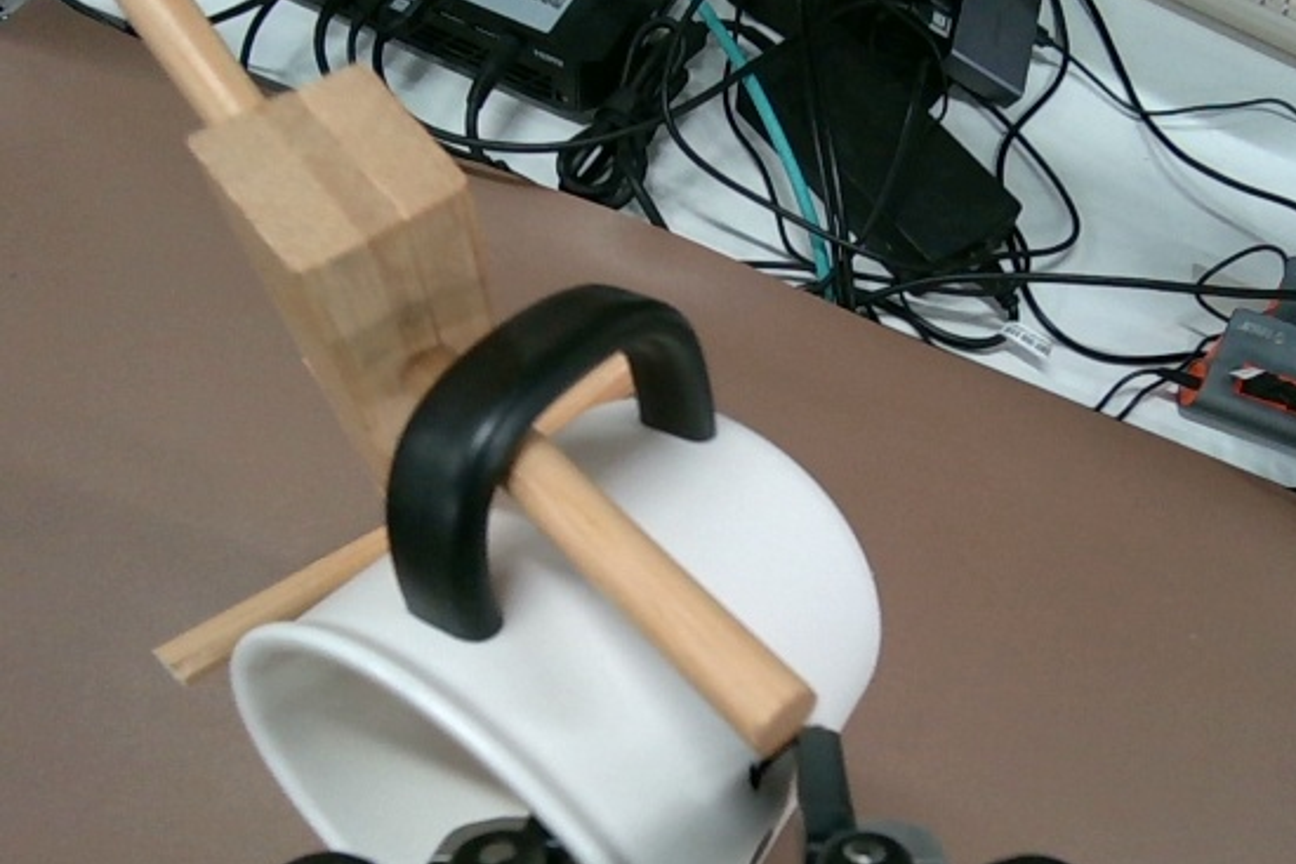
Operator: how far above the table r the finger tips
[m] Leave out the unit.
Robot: 0.260
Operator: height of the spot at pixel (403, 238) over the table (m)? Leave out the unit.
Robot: 0.337
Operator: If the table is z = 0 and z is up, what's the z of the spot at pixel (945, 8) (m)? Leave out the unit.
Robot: 0.034
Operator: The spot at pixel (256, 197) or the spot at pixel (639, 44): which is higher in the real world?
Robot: spot at pixel (256, 197)
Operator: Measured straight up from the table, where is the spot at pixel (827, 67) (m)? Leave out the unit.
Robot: 0.041
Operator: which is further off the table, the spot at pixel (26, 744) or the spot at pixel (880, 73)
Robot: spot at pixel (880, 73)
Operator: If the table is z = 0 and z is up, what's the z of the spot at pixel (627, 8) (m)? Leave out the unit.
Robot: 0.045
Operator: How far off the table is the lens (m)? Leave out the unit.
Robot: 0.434
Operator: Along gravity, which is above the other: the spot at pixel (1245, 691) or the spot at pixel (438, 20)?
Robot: spot at pixel (438, 20)
